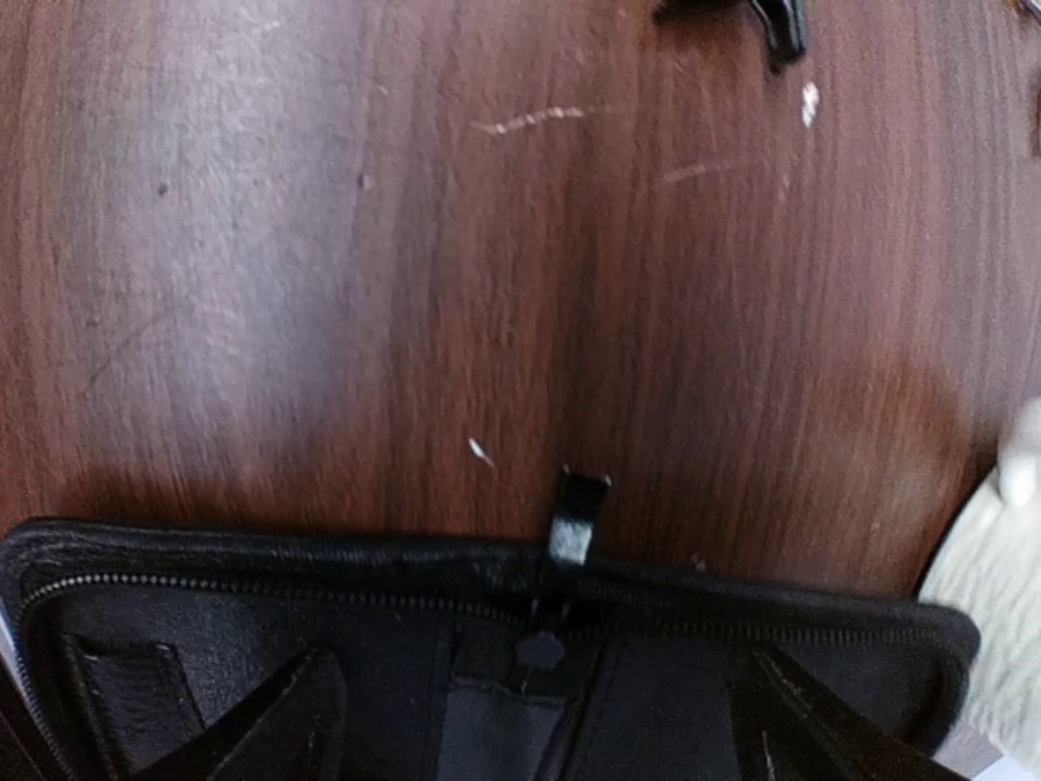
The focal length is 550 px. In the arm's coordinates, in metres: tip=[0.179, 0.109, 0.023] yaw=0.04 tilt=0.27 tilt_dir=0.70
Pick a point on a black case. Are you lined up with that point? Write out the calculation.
Black case: at (186, 654)
Where the gripper would land: (526, 650)
Error right in the picture ≈ -0.071 m
Error up in the picture ≈ 0.003 m
Picture right, in the arm's axes = (cos(yaw), sin(yaw)) = (cos(0.04), sin(0.04)) = (0.999, 0.040)
Picture up, in the arm's axes = (-sin(yaw), cos(yaw)) = (-0.040, 0.999)
Move = error right × picture right + error up × picture up = -0.071 × (0.999, 0.040) + 0.003 × (-0.040, 0.999) = (-0.071, 0.000) m
Target = tip + move = (0.179, 0.109) + (-0.071, 0.000) = (0.108, 0.109) m
Distance to move = √((-0.071)² + 0.000²) = 0.071 m
Lined up (within 0.02 m)? 0.071 ≥ 0.02, so no
